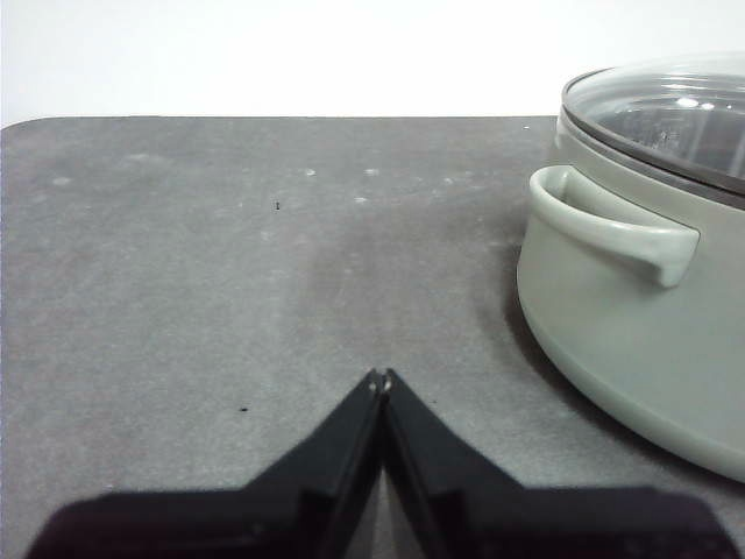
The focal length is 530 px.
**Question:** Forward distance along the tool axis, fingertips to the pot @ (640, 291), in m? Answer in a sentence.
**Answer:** In the pointing direction, the distance still to close between the jaws and the pot @ (640, 291) is 0.086 m.

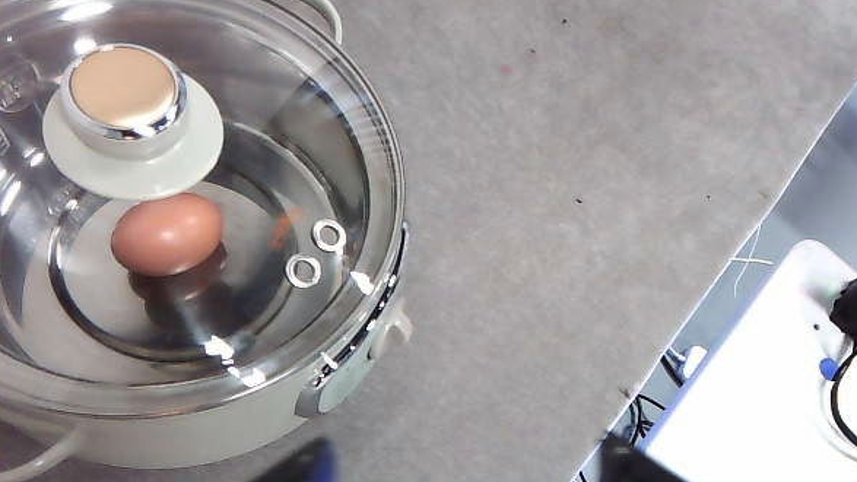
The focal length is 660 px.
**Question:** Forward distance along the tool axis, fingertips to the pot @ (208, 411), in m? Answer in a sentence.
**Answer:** In the pointing direction, the distance still to close between the jaws and the pot @ (208, 411) is 0.141 m.

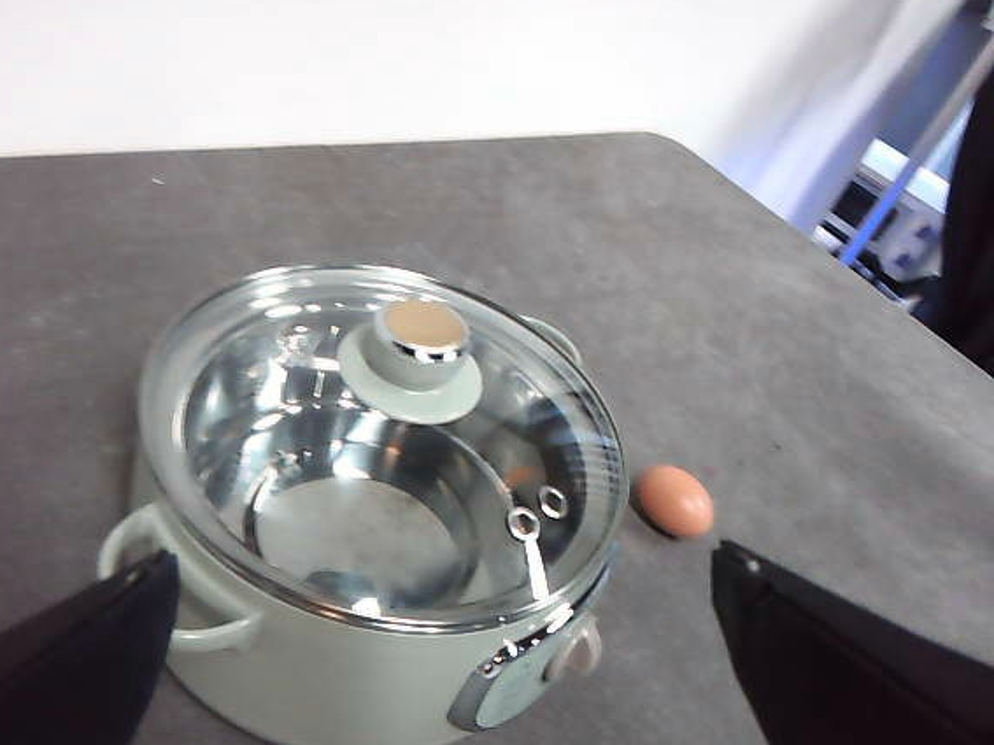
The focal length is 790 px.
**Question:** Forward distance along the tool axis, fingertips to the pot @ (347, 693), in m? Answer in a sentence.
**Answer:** In the pointing direction, the distance still to close between the jaws and the pot @ (347, 693) is 0.160 m.

